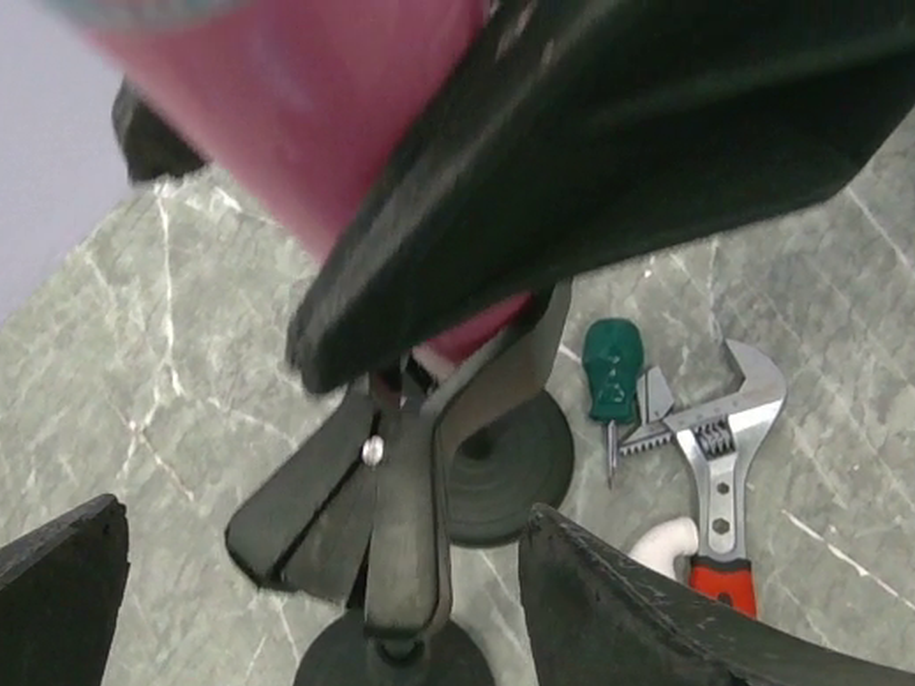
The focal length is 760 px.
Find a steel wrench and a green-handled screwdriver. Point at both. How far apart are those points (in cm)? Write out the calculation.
Steel wrench: pixel (730, 439), depth ≈ 41.2 cm
Green-handled screwdriver: pixel (614, 364), depth ≈ 42.3 cm
Offset in the image plane ≈ 7.3 cm
Depth offset = 42.3 − 41.2 = 1.1 cm
Straight-line distance = √(offset in the image plane² + depth offset²) = √(7.3² + 1.1²) = 7.4 cm
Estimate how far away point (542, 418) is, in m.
0.439
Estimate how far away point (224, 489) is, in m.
0.490
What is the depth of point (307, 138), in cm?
6.9
